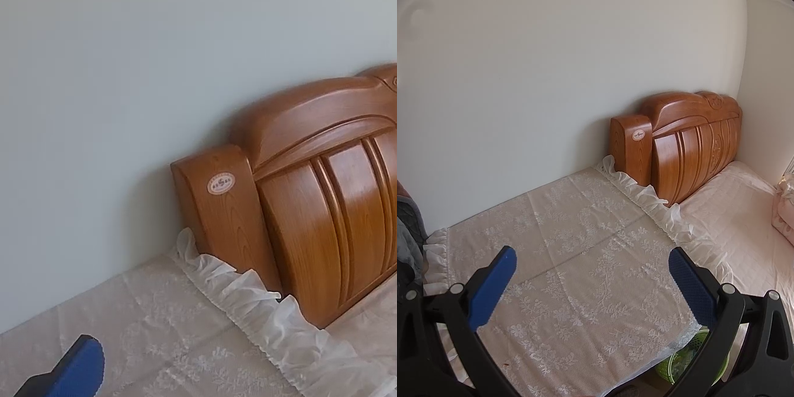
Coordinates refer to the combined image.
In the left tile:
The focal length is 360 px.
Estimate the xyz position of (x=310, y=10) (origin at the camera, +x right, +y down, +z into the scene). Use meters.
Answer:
(0.262, -0.483, 0.788)

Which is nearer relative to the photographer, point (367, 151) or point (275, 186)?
point (275, 186)

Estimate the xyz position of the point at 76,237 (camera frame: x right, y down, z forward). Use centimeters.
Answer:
(-24.5, 7.3, 68.6)

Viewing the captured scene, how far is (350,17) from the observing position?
850mm

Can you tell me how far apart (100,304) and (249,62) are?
594mm

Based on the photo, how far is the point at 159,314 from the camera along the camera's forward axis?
0.592 m

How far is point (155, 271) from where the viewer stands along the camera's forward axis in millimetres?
720

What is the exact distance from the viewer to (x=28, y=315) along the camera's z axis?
0.666 m

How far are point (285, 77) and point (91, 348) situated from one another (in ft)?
2.681

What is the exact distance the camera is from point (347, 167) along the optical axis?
807 mm

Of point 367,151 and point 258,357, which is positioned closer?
point 258,357

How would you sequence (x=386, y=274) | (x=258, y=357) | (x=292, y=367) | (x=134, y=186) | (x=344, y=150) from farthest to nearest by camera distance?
(x=386, y=274), (x=344, y=150), (x=134, y=186), (x=258, y=357), (x=292, y=367)

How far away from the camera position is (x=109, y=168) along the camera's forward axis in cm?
68.4

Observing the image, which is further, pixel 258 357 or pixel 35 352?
pixel 35 352

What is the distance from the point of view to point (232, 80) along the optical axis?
0.753 metres

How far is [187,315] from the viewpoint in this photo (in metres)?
0.573

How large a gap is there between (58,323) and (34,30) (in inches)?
21.23

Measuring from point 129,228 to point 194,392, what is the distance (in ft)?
1.260

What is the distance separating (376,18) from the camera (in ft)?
2.938

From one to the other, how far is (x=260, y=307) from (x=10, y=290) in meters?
0.490

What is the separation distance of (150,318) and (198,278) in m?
0.120

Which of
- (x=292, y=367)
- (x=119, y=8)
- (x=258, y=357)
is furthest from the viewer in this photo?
(x=119, y=8)

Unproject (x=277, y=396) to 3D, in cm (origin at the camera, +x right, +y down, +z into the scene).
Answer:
(9.4, 24.7, 39.5)
